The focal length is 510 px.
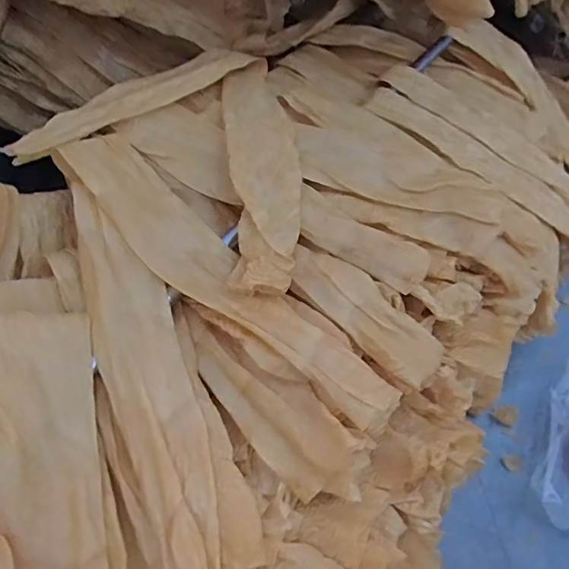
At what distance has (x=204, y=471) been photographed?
38.8 centimetres

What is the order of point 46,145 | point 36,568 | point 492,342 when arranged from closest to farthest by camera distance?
1. point 36,568
2. point 46,145
3. point 492,342

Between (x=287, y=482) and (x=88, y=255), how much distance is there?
25.2 centimetres

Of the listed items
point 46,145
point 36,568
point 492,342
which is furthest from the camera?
point 492,342

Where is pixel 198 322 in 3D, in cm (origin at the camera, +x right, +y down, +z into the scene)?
(-7.8, 3.4, 46.2)

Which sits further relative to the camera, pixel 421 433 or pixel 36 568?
pixel 421 433

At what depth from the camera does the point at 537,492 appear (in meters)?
0.580

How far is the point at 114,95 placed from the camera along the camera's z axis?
0.520m

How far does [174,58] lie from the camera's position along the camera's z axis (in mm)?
749

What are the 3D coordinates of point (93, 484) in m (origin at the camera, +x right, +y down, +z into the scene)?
(-0.151, 0.158, 0.400)

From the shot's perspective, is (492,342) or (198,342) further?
(492,342)

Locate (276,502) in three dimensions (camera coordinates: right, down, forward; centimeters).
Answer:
(-0.6, 17.6, 40.8)

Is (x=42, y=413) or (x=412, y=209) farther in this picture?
(x=412, y=209)

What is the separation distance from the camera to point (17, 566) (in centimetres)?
36.6

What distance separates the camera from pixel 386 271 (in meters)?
0.492

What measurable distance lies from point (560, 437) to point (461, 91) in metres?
0.457

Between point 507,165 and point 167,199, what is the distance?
1.384ft

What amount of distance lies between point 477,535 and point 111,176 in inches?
21.29

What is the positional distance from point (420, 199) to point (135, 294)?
315 millimetres

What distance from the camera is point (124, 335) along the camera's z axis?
422mm

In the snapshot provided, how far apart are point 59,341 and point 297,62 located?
0.491m

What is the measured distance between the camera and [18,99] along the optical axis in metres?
0.697

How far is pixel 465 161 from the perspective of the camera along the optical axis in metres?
0.614
